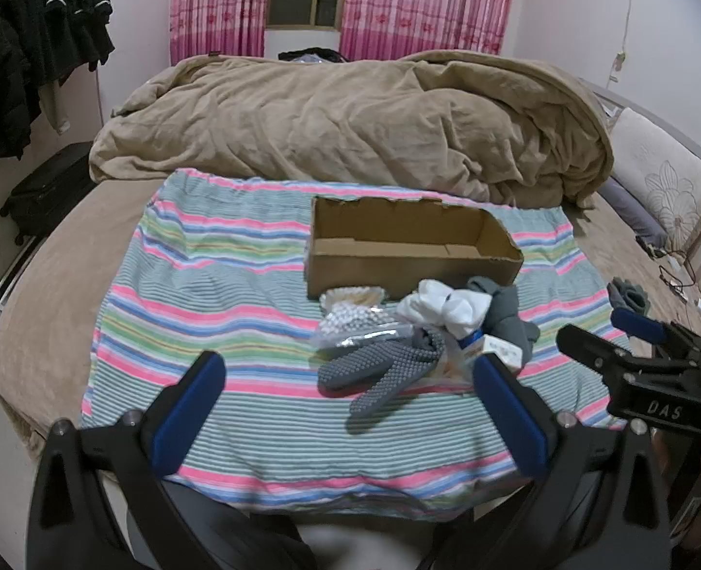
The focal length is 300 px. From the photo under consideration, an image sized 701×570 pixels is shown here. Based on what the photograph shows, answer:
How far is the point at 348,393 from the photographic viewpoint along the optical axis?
0.854ft

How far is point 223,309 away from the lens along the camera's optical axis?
0.315 metres

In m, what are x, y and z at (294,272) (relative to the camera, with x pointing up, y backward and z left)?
(0.016, -0.370, 0.071)

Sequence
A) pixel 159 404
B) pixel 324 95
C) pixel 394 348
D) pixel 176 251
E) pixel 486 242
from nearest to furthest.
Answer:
pixel 159 404 < pixel 394 348 < pixel 176 251 < pixel 486 242 < pixel 324 95

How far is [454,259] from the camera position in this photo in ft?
0.993

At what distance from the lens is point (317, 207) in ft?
1.211

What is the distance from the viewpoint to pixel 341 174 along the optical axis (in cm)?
51.2

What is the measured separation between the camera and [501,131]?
18.35 inches

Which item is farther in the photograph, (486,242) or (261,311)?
(486,242)

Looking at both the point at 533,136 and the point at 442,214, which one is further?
the point at 533,136

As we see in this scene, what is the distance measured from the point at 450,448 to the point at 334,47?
9.645 feet

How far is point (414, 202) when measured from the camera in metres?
0.389

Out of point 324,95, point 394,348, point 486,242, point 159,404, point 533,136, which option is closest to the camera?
point 159,404

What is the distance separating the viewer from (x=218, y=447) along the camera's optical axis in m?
0.215

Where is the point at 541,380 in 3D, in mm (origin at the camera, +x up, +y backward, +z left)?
(-117, -291, -229)

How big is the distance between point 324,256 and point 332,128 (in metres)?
0.327

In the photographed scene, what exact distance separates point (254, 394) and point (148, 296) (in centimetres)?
17.9

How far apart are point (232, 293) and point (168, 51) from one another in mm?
3000

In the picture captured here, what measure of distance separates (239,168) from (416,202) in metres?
0.337

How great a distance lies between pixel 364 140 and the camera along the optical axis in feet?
1.615

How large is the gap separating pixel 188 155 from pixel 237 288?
0.369m

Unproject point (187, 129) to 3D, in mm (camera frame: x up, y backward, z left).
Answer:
(308, -472, 328)

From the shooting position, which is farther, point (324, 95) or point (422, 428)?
point (324, 95)
